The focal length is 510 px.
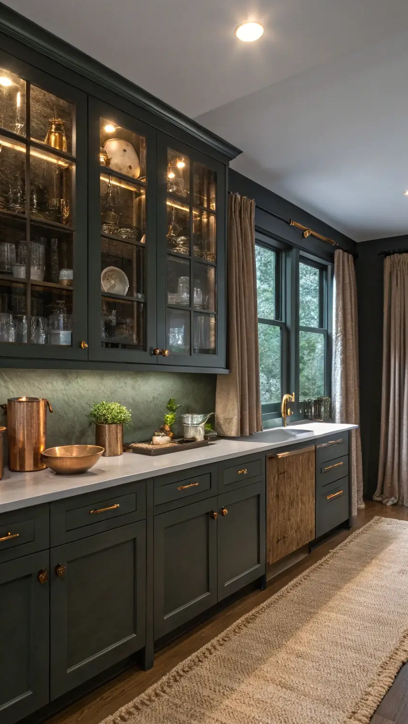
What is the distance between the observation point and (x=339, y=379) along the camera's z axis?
493 centimetres

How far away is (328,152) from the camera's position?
3390 millimetres

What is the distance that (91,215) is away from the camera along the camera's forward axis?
230cm

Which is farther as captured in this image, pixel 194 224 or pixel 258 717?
pixel 194 224

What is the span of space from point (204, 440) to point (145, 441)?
0.35m

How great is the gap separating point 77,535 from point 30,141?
1.55 metres

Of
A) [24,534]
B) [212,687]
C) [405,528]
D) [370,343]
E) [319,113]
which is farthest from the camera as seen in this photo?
[370,343]

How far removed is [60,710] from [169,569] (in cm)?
68

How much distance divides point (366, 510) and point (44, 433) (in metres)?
3.70

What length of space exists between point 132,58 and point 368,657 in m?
2.86

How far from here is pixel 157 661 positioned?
7.35 feet

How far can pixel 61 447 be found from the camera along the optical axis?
7.51ft

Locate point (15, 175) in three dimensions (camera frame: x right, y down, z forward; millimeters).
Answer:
(-743, -735, 2048)

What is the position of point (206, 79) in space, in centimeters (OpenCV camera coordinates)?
(1, -130, 240)

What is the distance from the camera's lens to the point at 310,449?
350 centimetres

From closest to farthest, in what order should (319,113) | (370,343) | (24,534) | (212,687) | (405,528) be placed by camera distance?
(24,534) → (212,687) → (319,113) → (405,528) → (370,343)

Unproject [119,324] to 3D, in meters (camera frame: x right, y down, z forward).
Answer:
(-0.41, -0.18, 2.47)

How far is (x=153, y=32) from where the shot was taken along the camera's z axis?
81.3 inches

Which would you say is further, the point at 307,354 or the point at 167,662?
the point at 307,354

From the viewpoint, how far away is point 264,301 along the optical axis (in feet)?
14.0

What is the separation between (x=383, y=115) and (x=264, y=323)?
1740 millimetres

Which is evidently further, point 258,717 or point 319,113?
point 319,113

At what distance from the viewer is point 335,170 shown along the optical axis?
3685 millimetres
